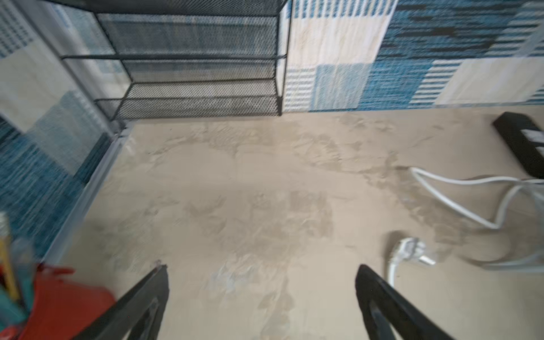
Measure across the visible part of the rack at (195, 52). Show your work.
Physical size ≈ 39.3 cm
Edge pixels: (62, 60), (278, 60)
Apparent size = 278 - 62 = 216 px
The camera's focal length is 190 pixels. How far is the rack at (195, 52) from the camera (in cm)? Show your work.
Distance from the camera = focal length * physical size / apparent size = 190 * 39.3 / 216 = 34.6 cm
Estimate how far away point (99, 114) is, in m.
0.42
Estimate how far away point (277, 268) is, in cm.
27.2
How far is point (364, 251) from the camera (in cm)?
28.5
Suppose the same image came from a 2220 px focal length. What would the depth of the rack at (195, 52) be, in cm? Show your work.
Distance from the camera = focal length * physical size / apparent size = 2220 * 39.3 / 216 = 403.9 cm
